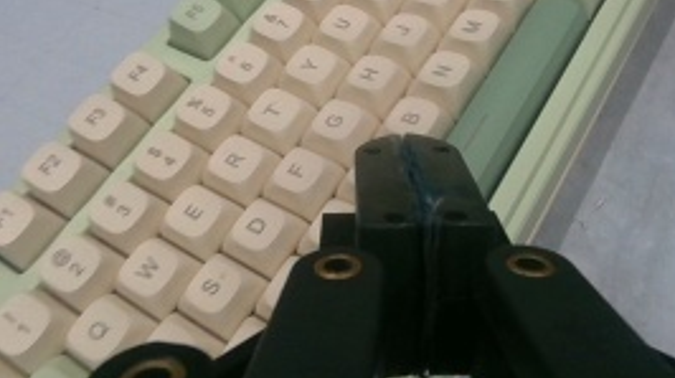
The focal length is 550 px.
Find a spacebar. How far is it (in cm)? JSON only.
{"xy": [491, 130], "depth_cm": 14.6}
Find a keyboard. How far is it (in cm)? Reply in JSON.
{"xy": [379, 24], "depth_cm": 17.6}
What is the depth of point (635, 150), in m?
0.17
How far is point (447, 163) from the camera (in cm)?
10.3
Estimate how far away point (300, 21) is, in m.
0.17
